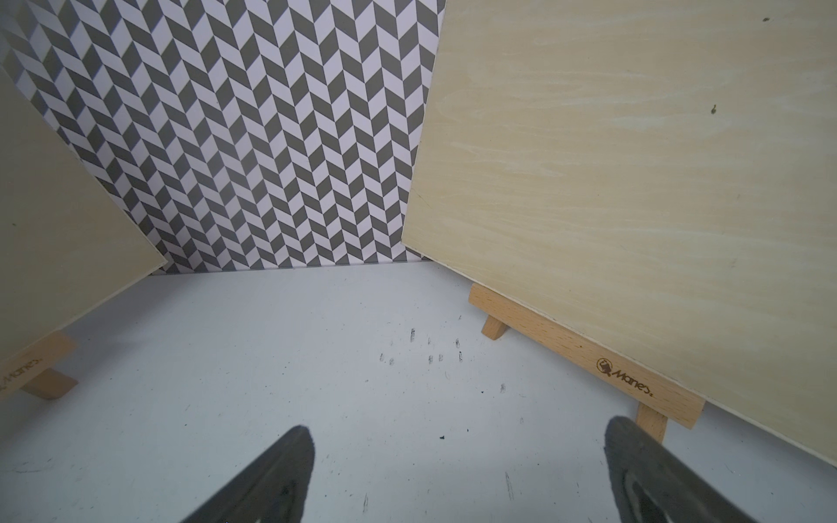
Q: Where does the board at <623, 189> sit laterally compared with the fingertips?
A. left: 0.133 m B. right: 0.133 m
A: B.
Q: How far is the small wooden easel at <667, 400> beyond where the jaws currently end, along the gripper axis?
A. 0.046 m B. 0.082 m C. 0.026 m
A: B.
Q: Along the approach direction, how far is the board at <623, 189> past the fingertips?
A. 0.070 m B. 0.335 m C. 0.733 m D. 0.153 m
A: D.
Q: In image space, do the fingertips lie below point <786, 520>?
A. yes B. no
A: B.
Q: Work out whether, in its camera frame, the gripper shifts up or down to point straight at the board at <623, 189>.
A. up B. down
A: A.
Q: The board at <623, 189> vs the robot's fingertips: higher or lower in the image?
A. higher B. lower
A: A.
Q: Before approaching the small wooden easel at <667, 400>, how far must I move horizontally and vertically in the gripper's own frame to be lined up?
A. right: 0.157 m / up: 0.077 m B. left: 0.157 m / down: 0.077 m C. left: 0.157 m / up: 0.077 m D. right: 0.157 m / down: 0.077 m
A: D.
